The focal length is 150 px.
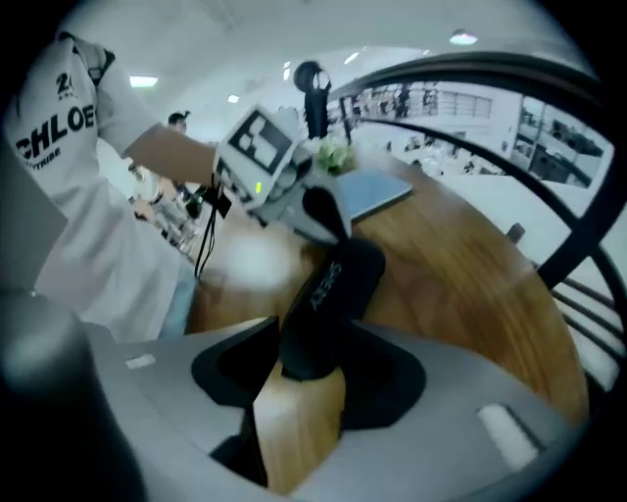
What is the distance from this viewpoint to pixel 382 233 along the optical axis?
0.736ft

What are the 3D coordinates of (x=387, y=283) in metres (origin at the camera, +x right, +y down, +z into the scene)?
(0.097, 0.047, 0.174)

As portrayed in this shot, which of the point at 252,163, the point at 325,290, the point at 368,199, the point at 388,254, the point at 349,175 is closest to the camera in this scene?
the point at 252,163

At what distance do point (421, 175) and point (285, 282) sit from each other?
385mm

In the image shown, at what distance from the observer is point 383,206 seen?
263 mm

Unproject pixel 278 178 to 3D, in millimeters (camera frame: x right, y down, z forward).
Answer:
(-36, -75, 152)

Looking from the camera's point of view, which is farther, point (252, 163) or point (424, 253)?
point (424, 253)

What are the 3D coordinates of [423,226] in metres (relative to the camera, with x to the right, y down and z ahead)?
(0.180, -0.032, 0.204)

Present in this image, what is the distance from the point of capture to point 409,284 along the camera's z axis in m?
0.162

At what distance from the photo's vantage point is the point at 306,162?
0.154 meters

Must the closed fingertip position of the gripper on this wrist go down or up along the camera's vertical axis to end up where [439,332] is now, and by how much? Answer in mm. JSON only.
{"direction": "down", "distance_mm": 39}

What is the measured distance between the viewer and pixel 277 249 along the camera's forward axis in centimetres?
28.2

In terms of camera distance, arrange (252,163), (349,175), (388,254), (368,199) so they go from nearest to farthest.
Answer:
(252,163) < (388,254) < (368,199) < (349,175)

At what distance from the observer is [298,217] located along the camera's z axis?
0.177m

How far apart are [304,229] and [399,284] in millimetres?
138

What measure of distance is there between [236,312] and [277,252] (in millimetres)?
129

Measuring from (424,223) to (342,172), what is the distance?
0.285 metres

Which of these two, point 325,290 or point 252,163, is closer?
point 252,163

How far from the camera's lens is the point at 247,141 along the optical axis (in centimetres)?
11.2

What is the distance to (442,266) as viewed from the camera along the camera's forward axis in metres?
0.158

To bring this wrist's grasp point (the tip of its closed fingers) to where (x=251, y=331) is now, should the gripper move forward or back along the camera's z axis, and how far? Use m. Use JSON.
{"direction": "back", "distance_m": 0.037}

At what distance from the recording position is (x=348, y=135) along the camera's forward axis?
1.031 metres

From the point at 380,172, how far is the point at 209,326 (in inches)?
19.36

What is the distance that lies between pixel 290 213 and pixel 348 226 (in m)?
0.083

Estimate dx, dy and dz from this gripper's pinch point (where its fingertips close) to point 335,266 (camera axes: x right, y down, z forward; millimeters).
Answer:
(34, -31, 57)

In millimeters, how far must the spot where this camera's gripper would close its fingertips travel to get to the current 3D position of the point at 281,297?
115

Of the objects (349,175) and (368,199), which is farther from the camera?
(349,175)
